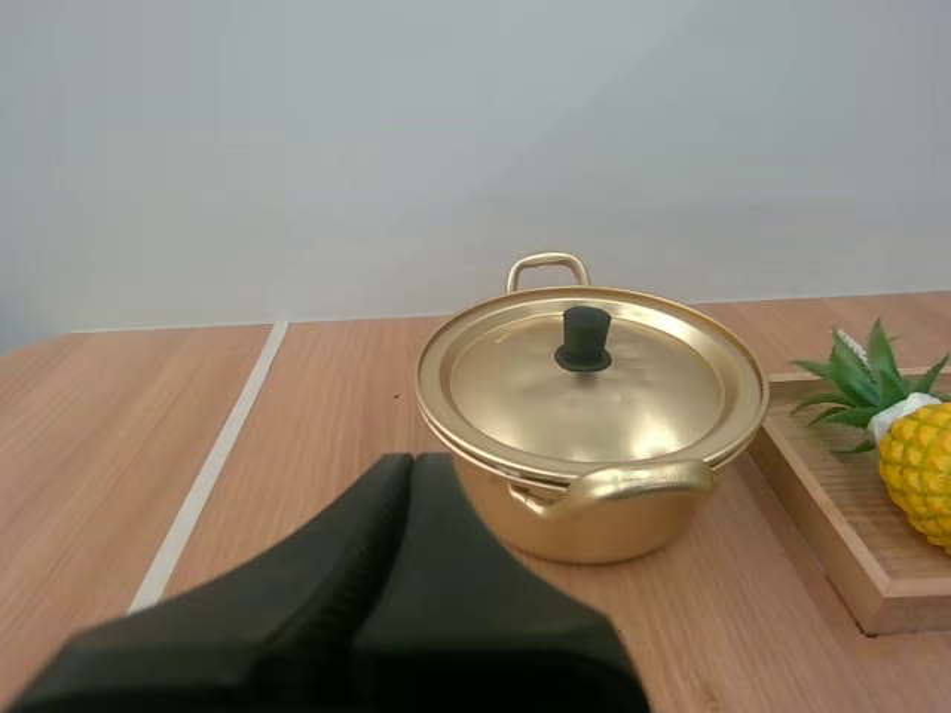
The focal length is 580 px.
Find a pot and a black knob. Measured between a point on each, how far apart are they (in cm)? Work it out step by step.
Pot: at (593, 431), depth: about 24.9 cm
Black knob: at (583, 336), depth: about 27.4 cm
Gap in the image plane: about 4.2 cm
Depth gap = 27.4 - 24.9 = 2.5 cm
Straight-line distance = sqrt(gap in the image plane^2 + depth gap^2) = sqrt(4.2^2 + 2.5^2) = 4.9 cm
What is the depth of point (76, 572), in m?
0.28
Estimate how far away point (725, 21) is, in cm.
38.9
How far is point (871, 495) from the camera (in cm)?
29.5
